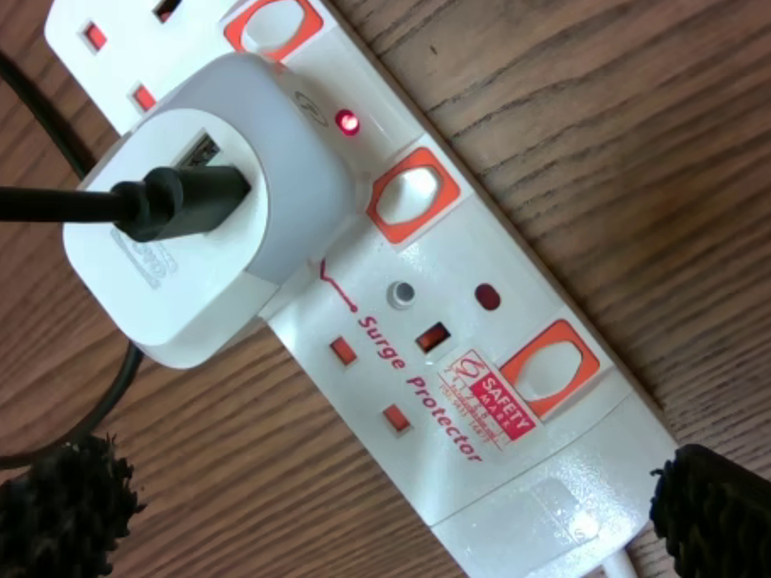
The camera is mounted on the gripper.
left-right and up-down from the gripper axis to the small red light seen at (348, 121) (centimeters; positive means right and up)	(-1.4, 4.8)
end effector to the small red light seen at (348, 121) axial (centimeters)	6.5
